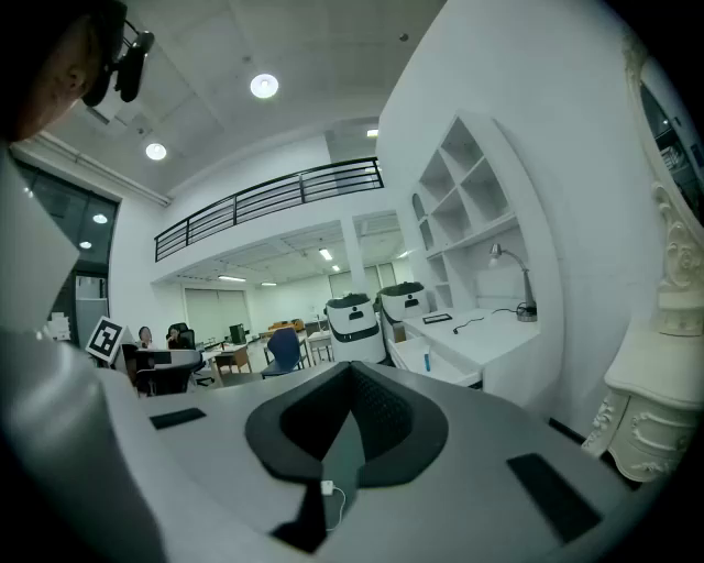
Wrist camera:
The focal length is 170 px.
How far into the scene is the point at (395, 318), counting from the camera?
~1.80 m
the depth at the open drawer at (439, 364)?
~0.75 m
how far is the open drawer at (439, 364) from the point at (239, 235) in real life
~3.43 m
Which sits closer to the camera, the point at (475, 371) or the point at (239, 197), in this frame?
the point at (475, 371)
